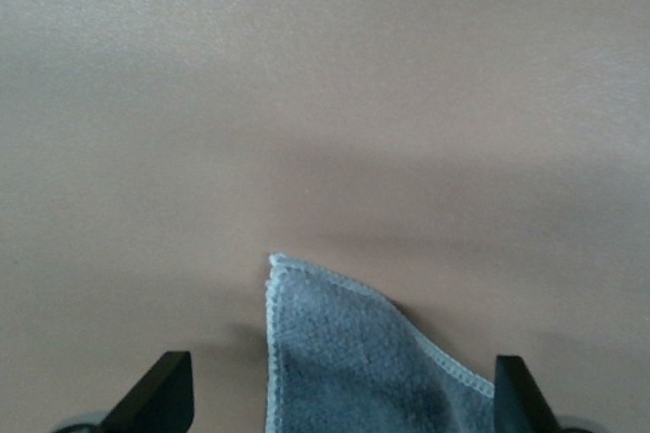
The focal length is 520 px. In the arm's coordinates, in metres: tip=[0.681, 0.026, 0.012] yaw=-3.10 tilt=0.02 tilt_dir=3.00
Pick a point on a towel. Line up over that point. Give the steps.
Towel: at (354, 393)
Where the gripper would land: (349, 360)
Gap right in the image ≈ 0.001 m
Gap up in the image ≈ -0.012 m
Image right, in the arm's axes = (cos(yaw), sin(yaw)) = (cos(-3.10), sin(-3.10)) = (-0.999, -0.042)
Image up, in the arm's axes = (-sin(yaw), cos(yaw)) = (0.042, -0.999)
Move = gap right · image right + gap up · image up = 0.001 · (-0.999, -0.042) + (-0.012) · (0.042, -0.999) = (-0.002, 0.012) m
New position = tip + move = (0.681, 0.026) + (-0.002, 0.012) = (0.679, 0.038) m
Distance to move = √((-0.002)² + 0.012²) = 0.012 m
Lined up to begin with (within 0.02 m)? 0.012 < 0.02, so yes
